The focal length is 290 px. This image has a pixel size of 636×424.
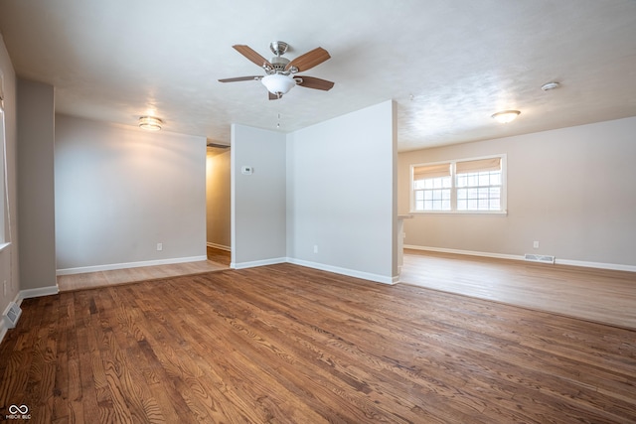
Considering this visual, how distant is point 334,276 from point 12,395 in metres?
3.68

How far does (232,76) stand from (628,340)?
14.9ft

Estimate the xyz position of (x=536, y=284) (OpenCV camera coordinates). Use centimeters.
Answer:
(313, 104, 422)

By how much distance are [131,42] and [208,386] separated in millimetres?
2971

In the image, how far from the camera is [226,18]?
2.37m

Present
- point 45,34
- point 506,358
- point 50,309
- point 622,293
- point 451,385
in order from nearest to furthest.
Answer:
1. point 451,385
2. point 506,358
3. point 45,34
4. point 50,309
5. point 622,293

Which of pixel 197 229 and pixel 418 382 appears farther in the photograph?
pixel 197 229

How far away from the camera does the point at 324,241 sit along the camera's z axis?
5332mm

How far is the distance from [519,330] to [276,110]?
4123mm

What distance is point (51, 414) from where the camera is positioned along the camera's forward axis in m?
1.55

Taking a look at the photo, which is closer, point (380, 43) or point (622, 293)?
point (380, 43)

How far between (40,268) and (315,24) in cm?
431

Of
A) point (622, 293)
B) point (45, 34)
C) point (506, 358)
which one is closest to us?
point (506, 358)

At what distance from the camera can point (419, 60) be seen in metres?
3.07

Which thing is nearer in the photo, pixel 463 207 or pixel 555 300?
pixel 555 300

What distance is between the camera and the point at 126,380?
6.14ft

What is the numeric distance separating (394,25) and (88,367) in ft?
11.4

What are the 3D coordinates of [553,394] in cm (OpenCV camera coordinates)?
(139, 108, 174)

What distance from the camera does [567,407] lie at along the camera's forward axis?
1624 millimetres

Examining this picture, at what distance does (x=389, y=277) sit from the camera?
4266 millimetres

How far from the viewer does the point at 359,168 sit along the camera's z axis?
4.67 metres

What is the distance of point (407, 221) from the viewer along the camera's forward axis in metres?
8.12

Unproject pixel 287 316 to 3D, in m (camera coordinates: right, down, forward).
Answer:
(-0.31, 1.07, 3.02)
